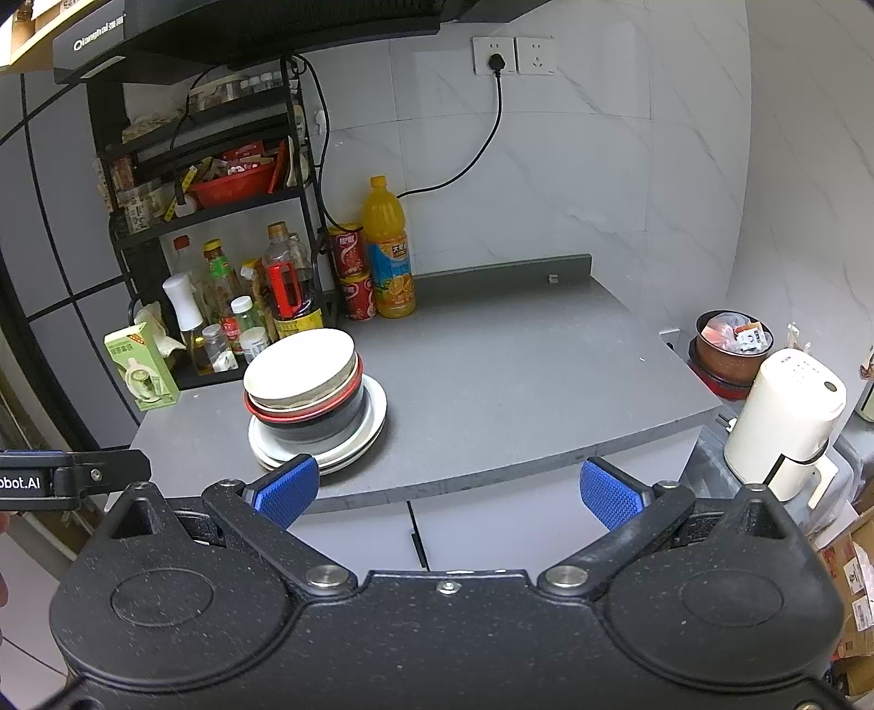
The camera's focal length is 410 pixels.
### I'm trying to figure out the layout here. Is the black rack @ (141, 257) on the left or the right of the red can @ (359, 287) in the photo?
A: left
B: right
A: left

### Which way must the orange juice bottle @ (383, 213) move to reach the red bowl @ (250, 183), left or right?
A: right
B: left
B: left

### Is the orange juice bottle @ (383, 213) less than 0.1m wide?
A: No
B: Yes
B: Yes

